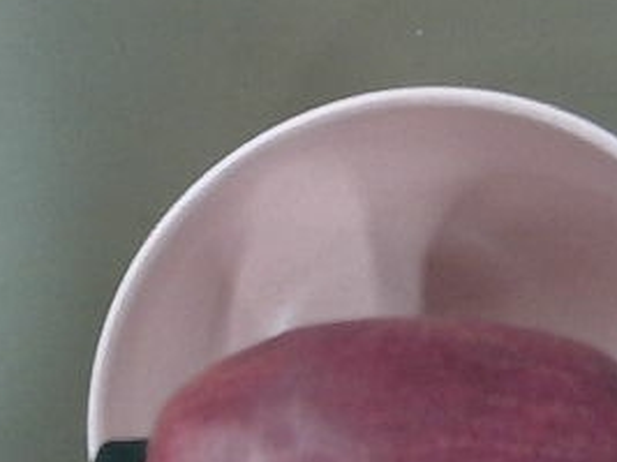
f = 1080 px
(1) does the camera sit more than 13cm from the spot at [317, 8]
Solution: yes
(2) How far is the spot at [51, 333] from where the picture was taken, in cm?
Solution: 24.3cm
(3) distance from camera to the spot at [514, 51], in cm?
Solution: 23.5cm
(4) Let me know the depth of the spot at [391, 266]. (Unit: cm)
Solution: 24.0cm
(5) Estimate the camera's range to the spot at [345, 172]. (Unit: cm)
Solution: 23.0cm
